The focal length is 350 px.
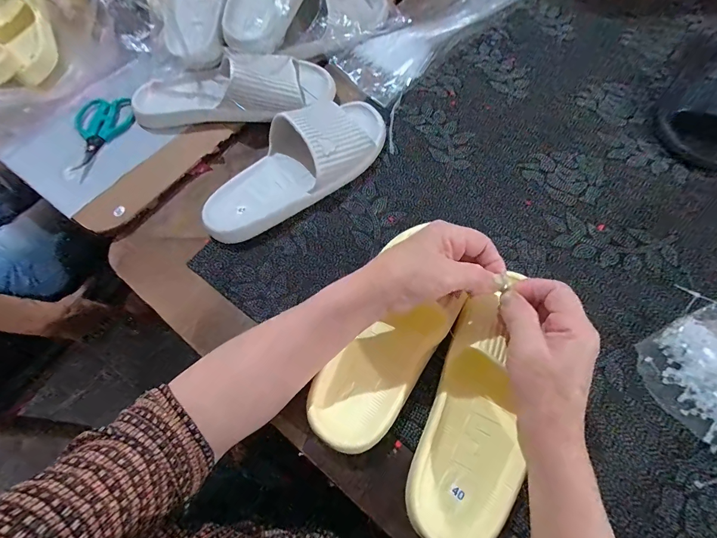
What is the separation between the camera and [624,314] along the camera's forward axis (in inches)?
14.69

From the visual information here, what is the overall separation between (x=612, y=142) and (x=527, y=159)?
12.3cm

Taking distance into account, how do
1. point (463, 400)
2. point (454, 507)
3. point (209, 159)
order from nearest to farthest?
point (454, 507) → point (463, 400) → point (209, 159)

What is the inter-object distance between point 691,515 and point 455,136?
0.469 meters

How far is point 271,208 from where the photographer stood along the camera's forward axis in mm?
437

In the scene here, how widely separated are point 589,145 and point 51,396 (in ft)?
3.424

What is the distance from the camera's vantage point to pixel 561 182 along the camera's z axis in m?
0.456

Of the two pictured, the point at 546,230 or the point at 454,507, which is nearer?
the point at 454,507

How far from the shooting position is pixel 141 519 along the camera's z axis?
0.786 feet

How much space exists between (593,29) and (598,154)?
276 millimetres

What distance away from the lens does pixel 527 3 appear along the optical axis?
0.616 m

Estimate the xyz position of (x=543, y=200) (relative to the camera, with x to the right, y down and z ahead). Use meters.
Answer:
(0.233, -0.087, 0.447)

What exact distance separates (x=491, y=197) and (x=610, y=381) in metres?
0.240

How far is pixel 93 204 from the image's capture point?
46.5 cm

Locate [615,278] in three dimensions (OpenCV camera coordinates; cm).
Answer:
(28.6, 1.1, 39.5)

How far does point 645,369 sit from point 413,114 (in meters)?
0.420

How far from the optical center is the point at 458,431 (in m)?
0.317

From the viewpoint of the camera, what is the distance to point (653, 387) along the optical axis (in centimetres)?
34.2

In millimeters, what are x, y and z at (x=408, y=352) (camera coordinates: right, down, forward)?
(50, 82, 352)

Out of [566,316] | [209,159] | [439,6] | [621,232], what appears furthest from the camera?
[439,6]

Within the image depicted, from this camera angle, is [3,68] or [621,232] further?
[3,68]

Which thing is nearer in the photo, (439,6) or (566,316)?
(566,316)

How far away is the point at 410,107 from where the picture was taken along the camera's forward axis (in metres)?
0.525
